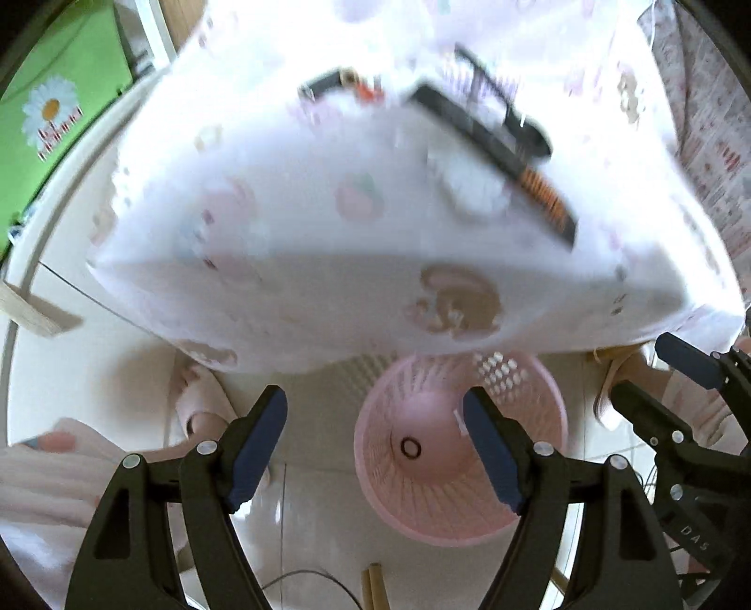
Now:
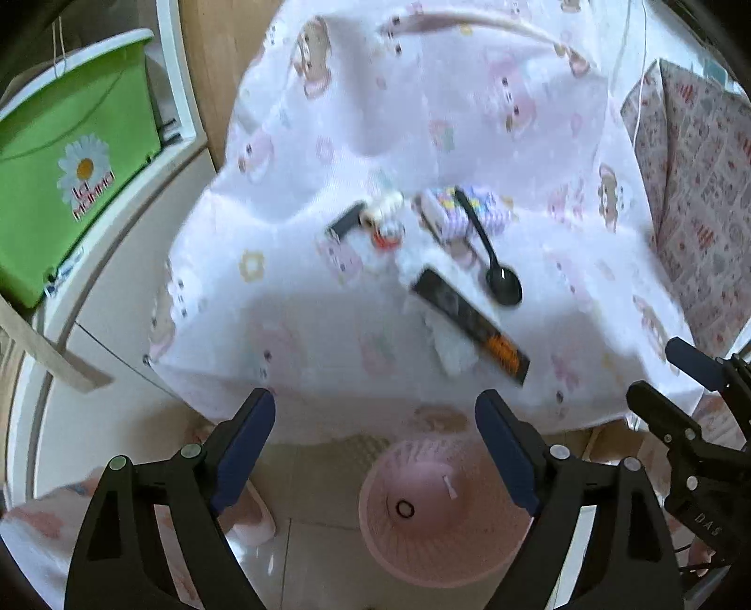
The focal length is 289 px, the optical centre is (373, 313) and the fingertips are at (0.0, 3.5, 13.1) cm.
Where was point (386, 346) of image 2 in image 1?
[371, 184]
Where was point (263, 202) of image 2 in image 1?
[225, 76]
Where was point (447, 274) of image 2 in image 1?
[453, 97]
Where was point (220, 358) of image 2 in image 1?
[154, 236]
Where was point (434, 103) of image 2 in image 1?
out of view
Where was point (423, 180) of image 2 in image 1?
[417, 43]
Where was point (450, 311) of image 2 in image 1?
[462, 126]
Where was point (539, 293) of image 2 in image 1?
[569, 157]
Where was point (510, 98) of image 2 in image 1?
out of view
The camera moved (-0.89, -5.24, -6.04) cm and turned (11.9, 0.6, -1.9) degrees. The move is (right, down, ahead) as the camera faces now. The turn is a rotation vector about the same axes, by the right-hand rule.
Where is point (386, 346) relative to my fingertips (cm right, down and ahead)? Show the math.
Same point in image 1: (371, 184)
Lens distortion: small
Corrected for the turn = (371, 184) rotated by (-11.9, -0.6, 1.9) degrees = (371, 251)
Disparity in y = 251 - 346 = -95 px
Pixels from centre = 251 - 313 = -62 px
Depth = (focal length * move down - pixels from centre * move ahead) / disparity = (289 * (-5.24) - (-62) * (-6.04)) / (-95) = (-1514.36 - 374.48) / (-95) = -1888.84 / (-95) = 19.9 cm
Right of the camera = (x - centre x) * depth / focal length = (386 - 373) * 19.9 / 289 = 0.9 cm
Down from the camera = (y - centre y) * depth / focal length = (346 - 313) * 19.9 / 289 = 2.3 cm
From the fingertips = (right, down, depth) - fingertips = (0.9, 2.3, 19.9) - (0.0, 3.5, 13.1) = (0.9, -1.2, 6.8) cm
Between the fingers? no
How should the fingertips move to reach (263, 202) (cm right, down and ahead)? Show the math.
Same point in image 1: (225, 76)
Lens distortion: too large to triangulate
Depth by eye ≈ 23.9 cm
Right of the camera ≈ -10.2 cm
Down from the camera ≈ -10.2 cm
From the fingertips = (right, down, depth) - fingertips = (-10.2, -10.2, 23.9) - (0.0, 3.5, 13.1) = (-10.2, -13.7, 10.8) cm
Between the fingers? no
